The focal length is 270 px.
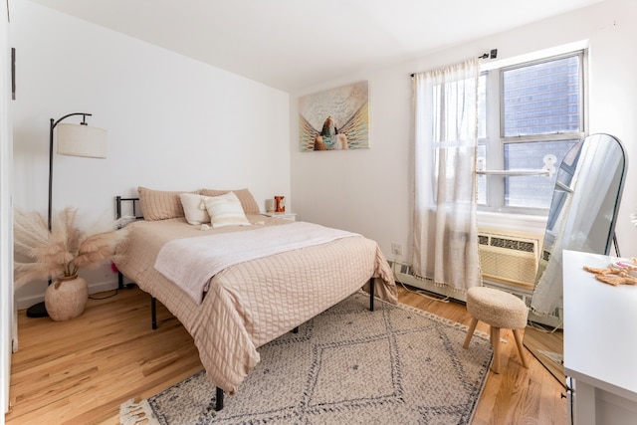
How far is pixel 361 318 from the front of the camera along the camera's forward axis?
7.34ft

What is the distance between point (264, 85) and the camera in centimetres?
386

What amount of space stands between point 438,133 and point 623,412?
2.53 metres

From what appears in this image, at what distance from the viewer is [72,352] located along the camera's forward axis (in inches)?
68.2

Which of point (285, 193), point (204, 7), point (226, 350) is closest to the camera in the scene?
point (226, 350)

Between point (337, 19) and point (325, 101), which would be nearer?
point (337, 19)

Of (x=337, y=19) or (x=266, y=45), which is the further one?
(x=266, y=45)

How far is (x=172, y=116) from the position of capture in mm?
3025

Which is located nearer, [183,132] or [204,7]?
[204,7]

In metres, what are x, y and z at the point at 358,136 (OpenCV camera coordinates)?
(0.49, -0.91, 3.32)

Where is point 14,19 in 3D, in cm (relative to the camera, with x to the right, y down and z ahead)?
(-238, -151, 215)

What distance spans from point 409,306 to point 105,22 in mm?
3732

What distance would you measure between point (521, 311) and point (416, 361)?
2.25 ft

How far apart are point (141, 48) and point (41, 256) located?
213 centimetres

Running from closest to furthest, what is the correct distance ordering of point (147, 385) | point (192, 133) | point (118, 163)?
point (147, 385), point (118, 163), point (192, 133)

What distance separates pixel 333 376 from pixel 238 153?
2.92 metres

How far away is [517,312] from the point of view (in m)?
1.62

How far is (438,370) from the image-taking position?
1.63m

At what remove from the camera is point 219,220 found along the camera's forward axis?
2559 mm

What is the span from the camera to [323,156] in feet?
12.3

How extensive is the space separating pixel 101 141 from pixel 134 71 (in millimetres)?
1009

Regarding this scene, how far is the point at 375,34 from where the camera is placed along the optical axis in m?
2.48

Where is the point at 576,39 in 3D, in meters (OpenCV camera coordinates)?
(1.93, -1.29, 2.05)
